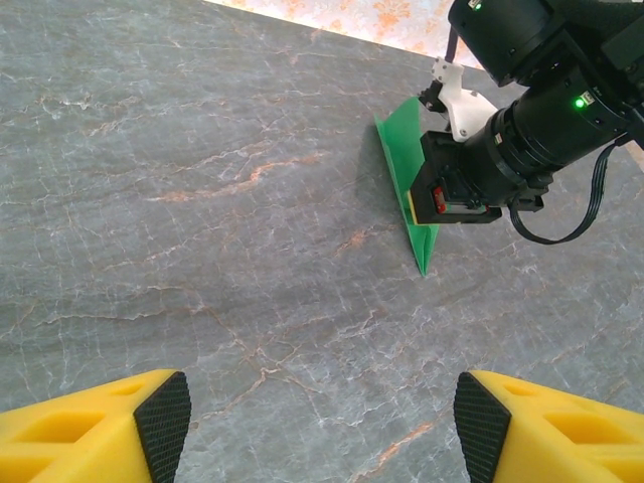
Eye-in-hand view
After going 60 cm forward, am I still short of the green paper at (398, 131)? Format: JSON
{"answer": false}
